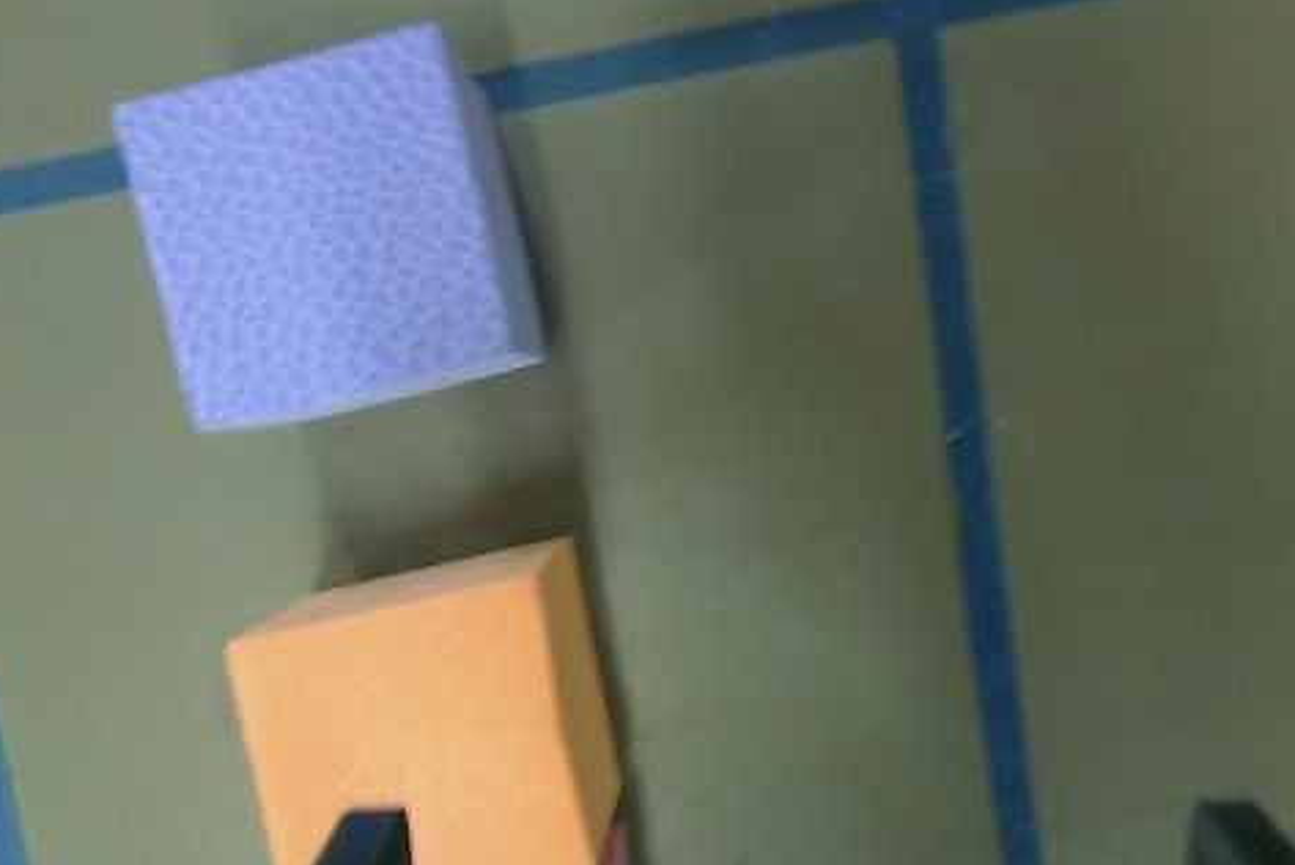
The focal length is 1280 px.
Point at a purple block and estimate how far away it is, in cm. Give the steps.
Pixel: (319, 193)
Endpoints: (287, 61), (376, 401)
Apparent span = √((376 − 287)² + (401 − 61)²) = 351 px
Real span ≈ 6.0 cm
Distance = focal length × real span / apparent span = 1280 × 6.0 / 351 = 21.9 cm
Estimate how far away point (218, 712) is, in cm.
30.0
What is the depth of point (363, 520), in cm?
29.5
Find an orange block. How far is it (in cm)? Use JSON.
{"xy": [437, 693], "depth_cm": 23.9}
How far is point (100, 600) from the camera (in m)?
0.296
